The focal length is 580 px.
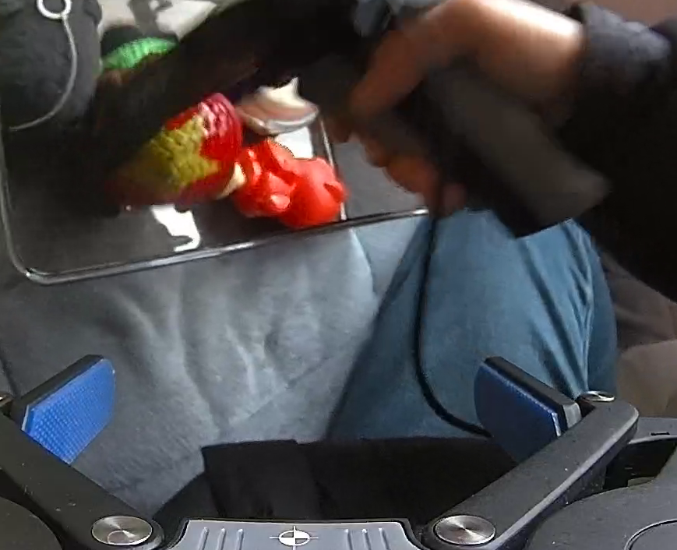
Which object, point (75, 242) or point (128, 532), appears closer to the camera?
point (128, 532)

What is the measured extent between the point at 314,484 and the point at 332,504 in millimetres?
14

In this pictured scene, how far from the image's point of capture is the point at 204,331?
0.348 metres

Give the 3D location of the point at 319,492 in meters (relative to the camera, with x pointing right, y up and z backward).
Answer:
(-0.008, -0.108, -0.277)

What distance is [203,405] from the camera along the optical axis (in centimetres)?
33.7

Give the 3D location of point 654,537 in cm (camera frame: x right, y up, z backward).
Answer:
(3.9, -3.3, -6.0)

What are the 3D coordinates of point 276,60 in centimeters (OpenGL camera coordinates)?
(-2.3, 8.1, -20.9)

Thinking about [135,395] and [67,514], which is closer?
[67,514]

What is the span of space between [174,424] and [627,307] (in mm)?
530

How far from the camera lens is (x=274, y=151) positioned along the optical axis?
348 mm

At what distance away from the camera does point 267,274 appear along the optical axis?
38.6 cm

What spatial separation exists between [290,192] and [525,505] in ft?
0.990

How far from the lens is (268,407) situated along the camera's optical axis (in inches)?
14.46

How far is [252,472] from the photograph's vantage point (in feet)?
0.872

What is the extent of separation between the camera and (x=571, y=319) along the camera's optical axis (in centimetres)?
38.4

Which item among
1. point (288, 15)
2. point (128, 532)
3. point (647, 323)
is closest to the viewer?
point (128, 532)

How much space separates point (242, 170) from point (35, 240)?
0.126 metres

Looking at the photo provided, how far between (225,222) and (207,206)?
0.015 meters

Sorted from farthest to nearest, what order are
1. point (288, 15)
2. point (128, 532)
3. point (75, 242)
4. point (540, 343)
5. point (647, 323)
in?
point (647, 323)
point (540, 343)
point (75, 242)
point (288, 15)
point (128, 532)

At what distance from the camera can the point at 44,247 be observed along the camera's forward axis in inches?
11.06

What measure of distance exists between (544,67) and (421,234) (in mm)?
258

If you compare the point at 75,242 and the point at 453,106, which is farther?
the point at 75,242

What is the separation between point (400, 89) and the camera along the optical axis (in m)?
0.205
